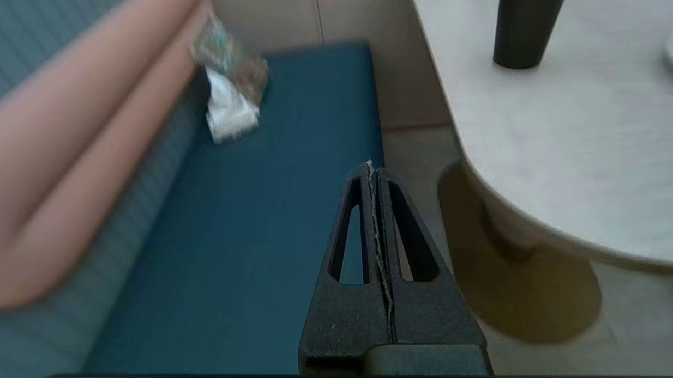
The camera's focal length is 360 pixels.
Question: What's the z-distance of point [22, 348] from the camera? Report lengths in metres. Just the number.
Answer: 0.49

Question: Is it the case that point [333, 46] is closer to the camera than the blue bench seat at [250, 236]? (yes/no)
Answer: No.

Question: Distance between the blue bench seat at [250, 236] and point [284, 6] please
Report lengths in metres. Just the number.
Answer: 0.94

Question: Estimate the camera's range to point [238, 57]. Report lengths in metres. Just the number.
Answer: 1.00

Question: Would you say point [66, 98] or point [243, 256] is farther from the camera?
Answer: point [243, 256]

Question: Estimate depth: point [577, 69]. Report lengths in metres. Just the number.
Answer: 0.46

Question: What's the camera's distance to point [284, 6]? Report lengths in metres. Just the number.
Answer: 1.27

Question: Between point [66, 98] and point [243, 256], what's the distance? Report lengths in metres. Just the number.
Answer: 0.38

